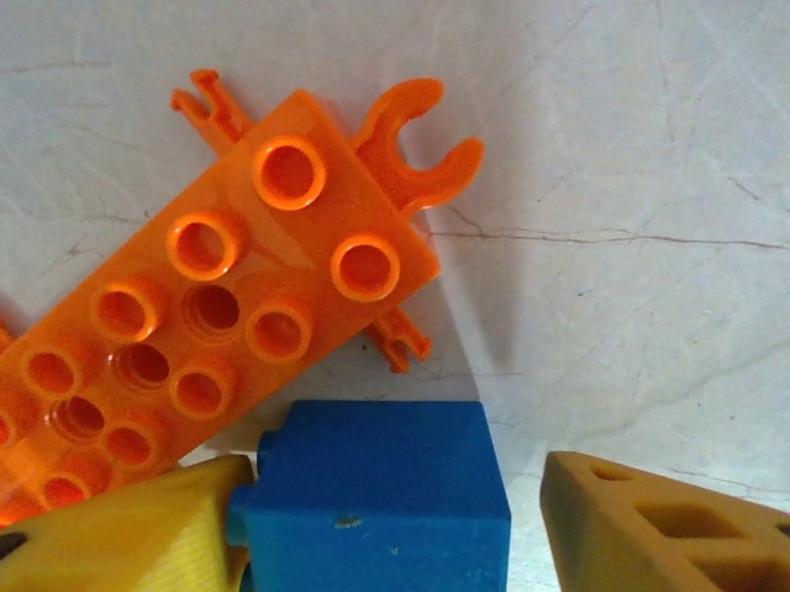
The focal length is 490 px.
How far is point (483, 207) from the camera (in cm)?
8.5
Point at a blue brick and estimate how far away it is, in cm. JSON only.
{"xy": [374, 496], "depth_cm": 7.1}
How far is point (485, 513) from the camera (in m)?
0.07
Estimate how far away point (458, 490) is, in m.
0.07
